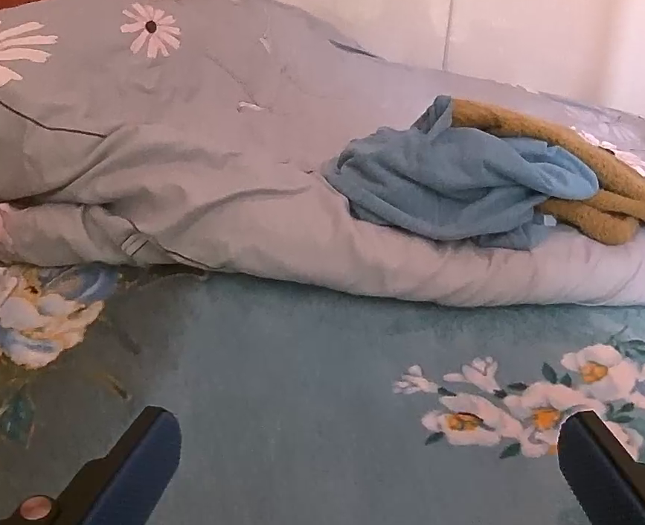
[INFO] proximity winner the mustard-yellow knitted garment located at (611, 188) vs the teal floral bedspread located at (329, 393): teal floral bedspread
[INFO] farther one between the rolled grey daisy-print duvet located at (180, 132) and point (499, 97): point (499, 97)
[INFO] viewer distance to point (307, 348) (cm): 36
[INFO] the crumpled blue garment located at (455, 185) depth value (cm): 40
